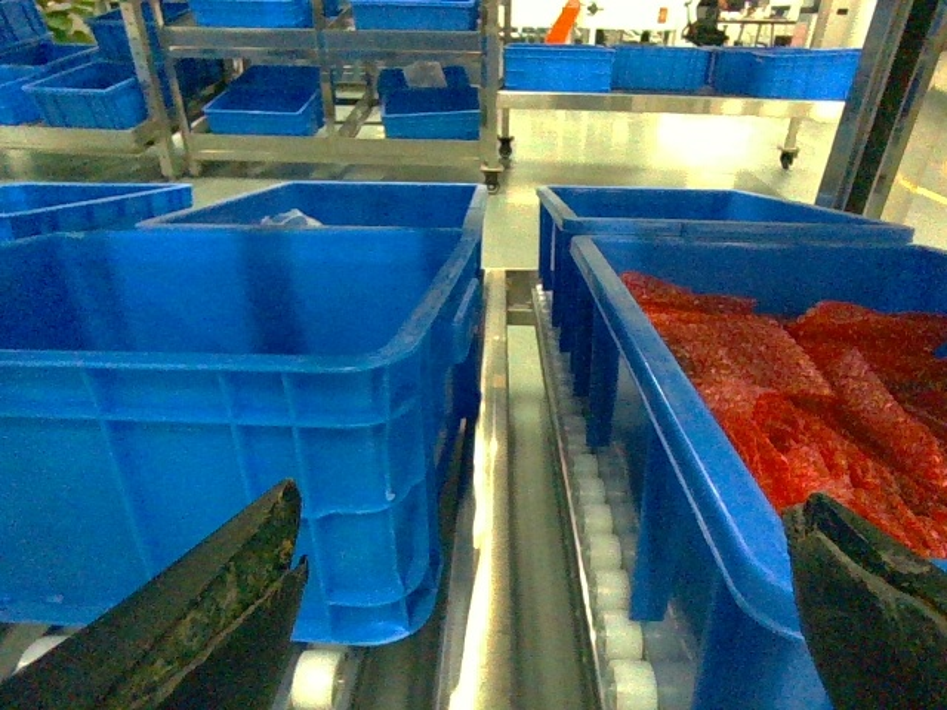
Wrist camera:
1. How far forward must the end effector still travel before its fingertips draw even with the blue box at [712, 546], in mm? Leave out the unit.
53
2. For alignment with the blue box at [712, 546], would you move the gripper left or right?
right
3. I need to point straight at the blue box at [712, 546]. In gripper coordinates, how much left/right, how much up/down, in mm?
right by 60 / down by 67
